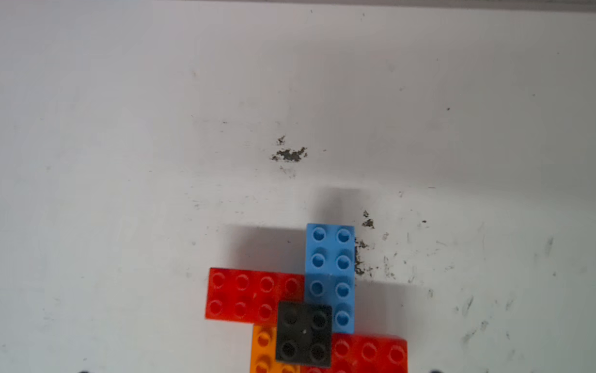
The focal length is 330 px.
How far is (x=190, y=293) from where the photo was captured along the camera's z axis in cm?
24.3

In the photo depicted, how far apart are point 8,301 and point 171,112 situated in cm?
19.9

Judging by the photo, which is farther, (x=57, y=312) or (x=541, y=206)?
(x=541, y=206)

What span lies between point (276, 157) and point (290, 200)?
3.6cm

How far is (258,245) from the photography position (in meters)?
0.254

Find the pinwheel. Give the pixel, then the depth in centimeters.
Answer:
(310, 372), 19.4 centimeters

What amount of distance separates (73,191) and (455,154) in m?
0.319

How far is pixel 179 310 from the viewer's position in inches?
9.43

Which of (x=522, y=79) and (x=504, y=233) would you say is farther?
(x=522, y=79)

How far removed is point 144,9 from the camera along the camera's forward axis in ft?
1.017

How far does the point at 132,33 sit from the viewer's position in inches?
11.92

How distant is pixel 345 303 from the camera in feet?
0.683

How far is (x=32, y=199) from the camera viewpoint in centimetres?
25.8

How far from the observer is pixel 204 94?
11.32 inches

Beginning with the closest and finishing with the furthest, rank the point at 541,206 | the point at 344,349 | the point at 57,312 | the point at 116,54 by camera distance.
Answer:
1. the point at 344,349
2. the point at 57,312
3. the point at 541,206
4. the point at 116,54

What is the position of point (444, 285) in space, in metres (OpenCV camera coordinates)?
(0.105, 0.069, 0.251)

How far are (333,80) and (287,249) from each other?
142 mm

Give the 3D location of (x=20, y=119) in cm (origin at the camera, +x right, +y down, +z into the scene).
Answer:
(-26.0, -5.8, 27.7)

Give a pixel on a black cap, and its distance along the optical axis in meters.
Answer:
(304,334), 0.184 meters
